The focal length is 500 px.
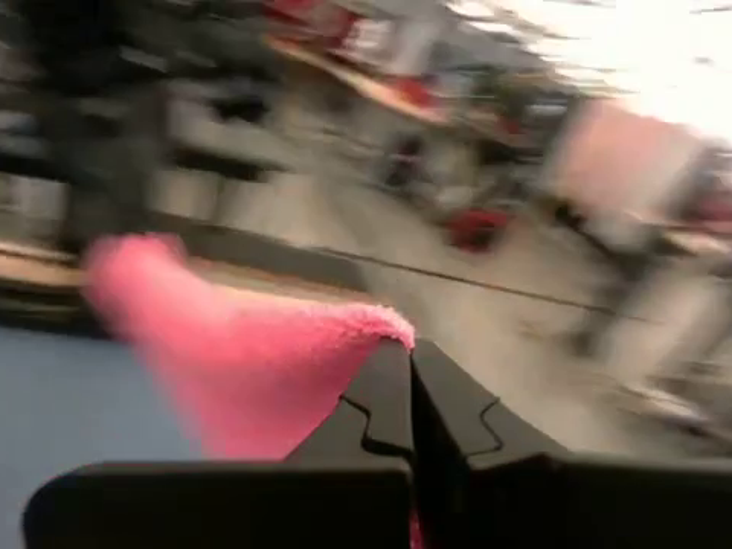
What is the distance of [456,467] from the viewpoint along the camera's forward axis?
63mm

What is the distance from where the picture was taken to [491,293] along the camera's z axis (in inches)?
141.59

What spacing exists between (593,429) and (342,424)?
9.365ft

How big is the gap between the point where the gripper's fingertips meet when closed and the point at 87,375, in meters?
0.54

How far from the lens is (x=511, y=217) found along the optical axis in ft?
14.04

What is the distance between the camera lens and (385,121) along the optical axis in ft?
13.68

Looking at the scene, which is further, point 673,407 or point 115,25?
point 673,407

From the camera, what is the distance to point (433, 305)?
3.07 m

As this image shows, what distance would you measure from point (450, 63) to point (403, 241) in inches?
60.16

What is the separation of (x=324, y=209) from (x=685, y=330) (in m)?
2.45

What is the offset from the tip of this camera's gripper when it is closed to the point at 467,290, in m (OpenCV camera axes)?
(0.696, 0.094, 3.371)

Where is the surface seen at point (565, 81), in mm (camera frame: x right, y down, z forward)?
(1496, -1456, 3762)

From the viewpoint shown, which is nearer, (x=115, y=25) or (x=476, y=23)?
(x=115, y=25)

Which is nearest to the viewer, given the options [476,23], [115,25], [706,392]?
[115,25]

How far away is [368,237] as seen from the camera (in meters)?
3.52

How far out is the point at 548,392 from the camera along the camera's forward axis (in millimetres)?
2696

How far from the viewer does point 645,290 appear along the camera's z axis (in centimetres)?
325.8

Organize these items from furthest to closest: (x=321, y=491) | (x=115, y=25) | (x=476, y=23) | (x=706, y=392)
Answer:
(x=476, y=23) > (x=706, y=392) > (x=115, y=25) > (x=321, y=491)

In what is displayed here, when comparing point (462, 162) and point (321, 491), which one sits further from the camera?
point (462, 162)

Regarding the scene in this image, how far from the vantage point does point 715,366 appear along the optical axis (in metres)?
2.83

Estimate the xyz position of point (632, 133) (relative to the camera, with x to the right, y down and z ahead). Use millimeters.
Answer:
(1916, -1018, 3610)

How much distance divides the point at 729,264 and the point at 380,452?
348.4cm

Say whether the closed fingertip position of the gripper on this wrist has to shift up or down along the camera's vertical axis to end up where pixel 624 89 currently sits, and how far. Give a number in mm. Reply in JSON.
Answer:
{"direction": "up", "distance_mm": 1320}

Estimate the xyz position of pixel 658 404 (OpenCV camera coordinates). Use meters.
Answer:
(1.744, 0.782, 2.989)

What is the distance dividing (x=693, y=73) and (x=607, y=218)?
1.05m

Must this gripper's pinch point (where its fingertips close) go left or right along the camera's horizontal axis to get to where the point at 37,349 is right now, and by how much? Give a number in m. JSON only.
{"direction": "left", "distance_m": 0.373}

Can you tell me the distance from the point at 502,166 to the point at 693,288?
172.7 centimetres
